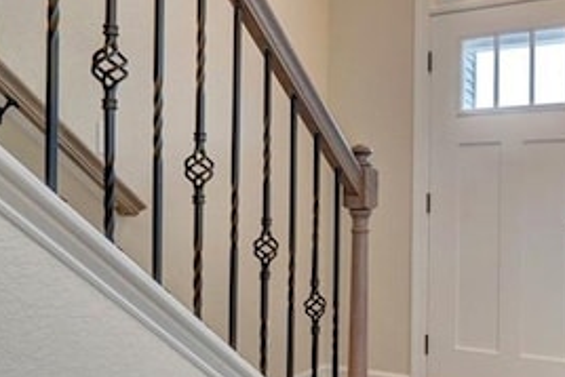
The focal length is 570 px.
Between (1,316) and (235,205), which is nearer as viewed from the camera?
(1,316)

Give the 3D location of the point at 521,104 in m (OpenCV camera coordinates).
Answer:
(1.21, -0.43, 2.71)

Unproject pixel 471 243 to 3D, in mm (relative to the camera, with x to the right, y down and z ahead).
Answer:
(994, 288, 2848)

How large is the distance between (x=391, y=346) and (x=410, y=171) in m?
0.98

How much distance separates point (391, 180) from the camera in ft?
10.3

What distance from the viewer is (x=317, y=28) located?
3355mm

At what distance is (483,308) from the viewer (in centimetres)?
279

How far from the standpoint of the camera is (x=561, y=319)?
2527 mm

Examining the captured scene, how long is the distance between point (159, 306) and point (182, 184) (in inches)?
65.4

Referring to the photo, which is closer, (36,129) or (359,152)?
(359,152)

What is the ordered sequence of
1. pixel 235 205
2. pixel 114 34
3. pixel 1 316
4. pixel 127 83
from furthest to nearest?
pixel 127 83 → pixel 235 205 → pixel 114 34 → pixel 1 316

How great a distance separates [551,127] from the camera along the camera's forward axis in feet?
8.51

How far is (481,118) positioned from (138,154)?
163 centimetres

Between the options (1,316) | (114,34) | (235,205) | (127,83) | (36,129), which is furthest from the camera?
(127,83)

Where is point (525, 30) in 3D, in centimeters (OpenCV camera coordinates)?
(122, -80, 270)

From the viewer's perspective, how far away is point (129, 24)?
95.8 inches

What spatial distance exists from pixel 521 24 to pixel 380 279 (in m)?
1.56

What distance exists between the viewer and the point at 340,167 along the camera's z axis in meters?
1.55

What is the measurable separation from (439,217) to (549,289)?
690mm

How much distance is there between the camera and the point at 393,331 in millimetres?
3090

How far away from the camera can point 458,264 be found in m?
2.89

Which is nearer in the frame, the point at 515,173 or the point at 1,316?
the point at 1,316

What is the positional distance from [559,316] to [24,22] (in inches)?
96.6
